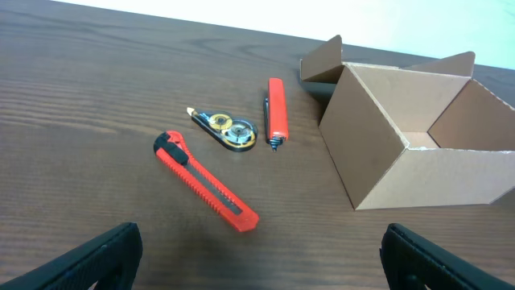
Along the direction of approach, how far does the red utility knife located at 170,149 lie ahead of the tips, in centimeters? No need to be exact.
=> 18
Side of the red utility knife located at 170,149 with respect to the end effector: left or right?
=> left
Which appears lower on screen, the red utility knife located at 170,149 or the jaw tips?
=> the jaw tips
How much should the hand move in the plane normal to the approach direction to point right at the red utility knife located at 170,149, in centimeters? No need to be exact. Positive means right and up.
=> [-9, -5]
